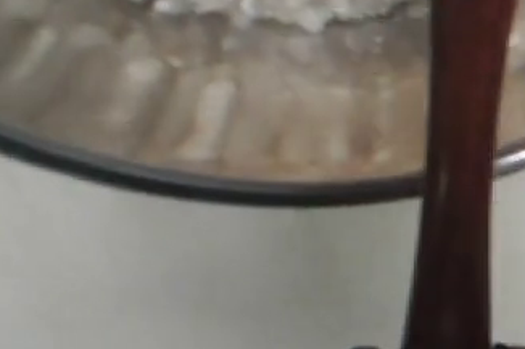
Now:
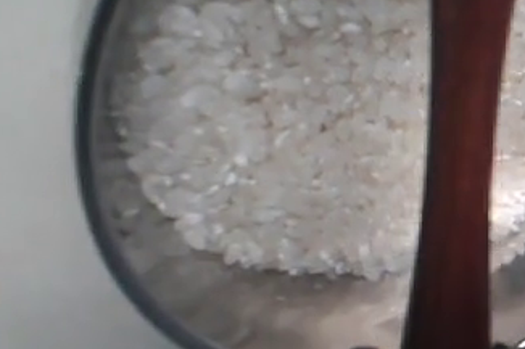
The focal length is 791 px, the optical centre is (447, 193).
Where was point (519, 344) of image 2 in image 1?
out of view
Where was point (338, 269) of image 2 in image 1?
[250, 6]
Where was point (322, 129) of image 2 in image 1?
out of view
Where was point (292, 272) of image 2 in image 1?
[164, 6]
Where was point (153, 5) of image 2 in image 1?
out of view
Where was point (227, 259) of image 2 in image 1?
out of view
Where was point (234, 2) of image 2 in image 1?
out of view
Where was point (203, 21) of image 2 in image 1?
out of view
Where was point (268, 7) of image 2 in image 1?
out of view
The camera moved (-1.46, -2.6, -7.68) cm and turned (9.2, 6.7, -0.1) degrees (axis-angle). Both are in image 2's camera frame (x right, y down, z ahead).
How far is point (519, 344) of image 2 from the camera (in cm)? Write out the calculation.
In image 1: out of view, so can't triangulate
Depth by eye ≈ 18.9 cm
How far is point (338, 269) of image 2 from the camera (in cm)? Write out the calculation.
In image 1: (250, 6)
Lens distortion: small
Without the rotation = (250, 6) rotated by (-9.2, -6.7, 0.1) degrees = (155, 132)
Shift in x = 155 - 338 = -183 px
Pixels from centre = 155 - 447 = -292 px
Depth = (focal length × move right - pixels from centre × move ahead) / shift = (791 × (-1.46) - (-292) × (-7.68)) / (-183) = (-1154.86 - 2242.56) / (-183) = -3397.42 / (-183) = 18.6 cm
